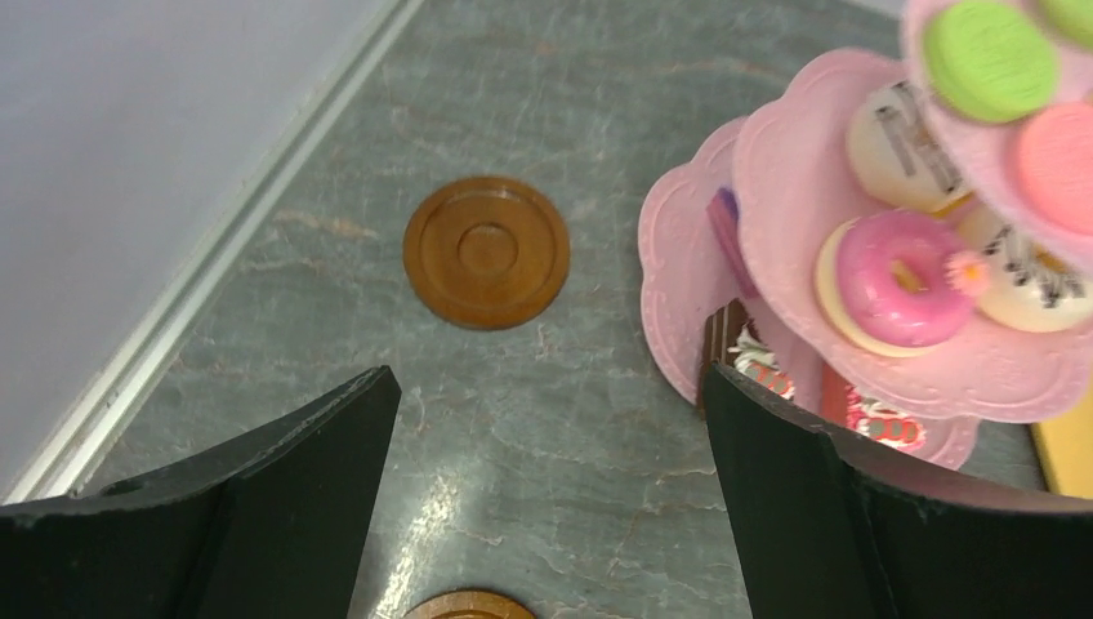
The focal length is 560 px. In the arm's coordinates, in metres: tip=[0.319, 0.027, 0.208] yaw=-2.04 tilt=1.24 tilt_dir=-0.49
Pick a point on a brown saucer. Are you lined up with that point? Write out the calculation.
Brown saucer: at (487, 235)
Where the gripper would land if lowered vertically: (526, 457)
Error right in the picture ≈ -0.028 m
Error up in the picture ≈ 0.144 m
Picture right, in the arm's axes = (cos(yaw), sin(yaw)) = (cos(-2.04), sin(-2.04)) = (-0.452, -0.892)
Picture up, in the arm's axes = (-sin(yaw), cos(yaw)) = (0.892, -0.452)
Move = error right × picture right + error up × picture up = -0.028 × (-0.452, -0.892) + 0.144 × (0.892, -0.452) = (0.141, -0.040) m
New position = tip + move = (0.319, 0.027) + (0.141, -0.040) = (0.460, -0.013) m
Length of the move = √(0.141² + (-0.040)²) = 0.147 m
Lined up (within 0.02 m)? 0.147 ≥ 0.02, so no
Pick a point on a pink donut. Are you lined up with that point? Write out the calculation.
Pink donut: at (909, 319)
Where the gripper would land if lowered vertically: (526, 457)
Error right in the picture ≈ 0.160 m
Error up in the picture ≈ 0.045 m
Picture right, in the arm's axes = (cos(yaw), sin(yaw)) = (cos(-2.04), sin(-2.04)) = (-0.452, -0.892)
Picture up, in the arm's axes = (-sin(yaw), cos(yaw)) = (0.892, -0.452)
Move = error right × picture right + error up × picture up = 0.160 × (-0.452, -0.892) + 0.045 × (0.892, -0.452) = (-0.032, -0.163) m
New position = tip + move = (0.319, 0.027) + (-0.032, -0.163) = (0.287, -0.136) m
Length of the move = √((-0.032)² + (-0.163)²) = 0.166 m
Lined up (within 0.02 m)? 0.166 ≥ 0.02, so no
